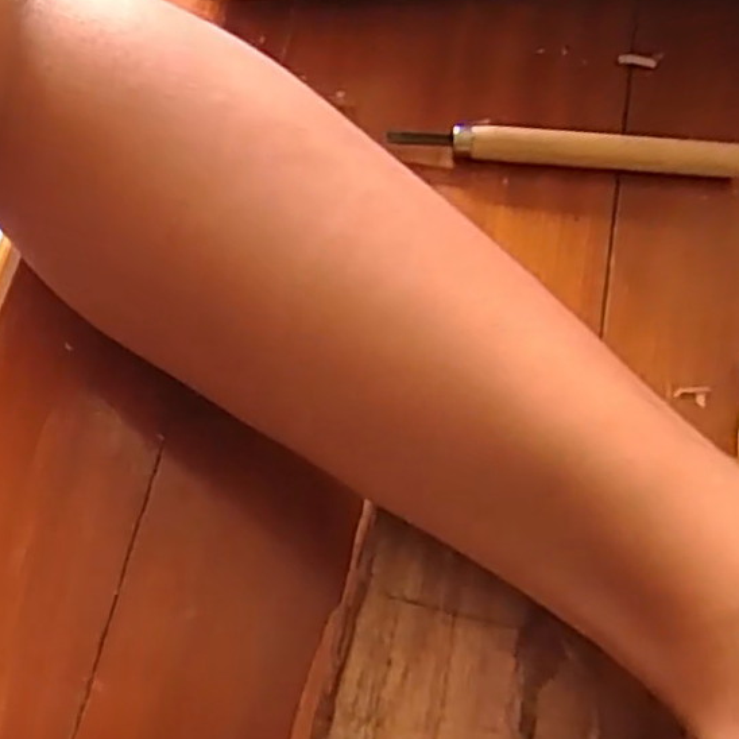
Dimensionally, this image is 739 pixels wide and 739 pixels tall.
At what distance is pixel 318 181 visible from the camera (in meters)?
0.188

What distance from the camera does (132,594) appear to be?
22.9 cm

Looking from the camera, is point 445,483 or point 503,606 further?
point 503,606

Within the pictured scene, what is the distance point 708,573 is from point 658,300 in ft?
0.536

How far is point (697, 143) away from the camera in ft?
1.018

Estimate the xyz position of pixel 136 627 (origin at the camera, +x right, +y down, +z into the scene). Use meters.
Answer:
(-0.067, 0.074, 0.225)

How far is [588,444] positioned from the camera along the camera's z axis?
15.9cm

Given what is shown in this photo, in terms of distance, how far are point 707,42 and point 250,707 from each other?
30.9 centimetres

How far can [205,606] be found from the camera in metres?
0.228

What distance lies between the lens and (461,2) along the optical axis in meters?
0.339

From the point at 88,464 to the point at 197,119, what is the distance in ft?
0.372

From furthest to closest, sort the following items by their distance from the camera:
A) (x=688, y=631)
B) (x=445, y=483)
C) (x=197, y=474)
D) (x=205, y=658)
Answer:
(x=197, y=474)
(x=205, y=658)
(x=445, y=483)
(x=688, y=631)

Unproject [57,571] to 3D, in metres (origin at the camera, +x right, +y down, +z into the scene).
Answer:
(-0.092, 0.059, 0.229)

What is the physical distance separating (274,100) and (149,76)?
2.9cm

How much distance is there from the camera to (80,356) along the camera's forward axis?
262 mm

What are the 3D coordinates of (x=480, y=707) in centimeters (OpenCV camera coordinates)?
(2.7, 8.2, 19.2)

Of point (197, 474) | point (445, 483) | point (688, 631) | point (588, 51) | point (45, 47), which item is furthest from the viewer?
point (588, 51)

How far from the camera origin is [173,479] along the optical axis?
0.246 meters

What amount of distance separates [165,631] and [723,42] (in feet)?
1.030

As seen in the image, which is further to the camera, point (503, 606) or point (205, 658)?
point (205, 658)

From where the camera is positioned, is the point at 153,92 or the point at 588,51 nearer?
the point at 153,92

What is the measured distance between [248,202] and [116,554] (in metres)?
0.114

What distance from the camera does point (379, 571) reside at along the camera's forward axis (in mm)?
203
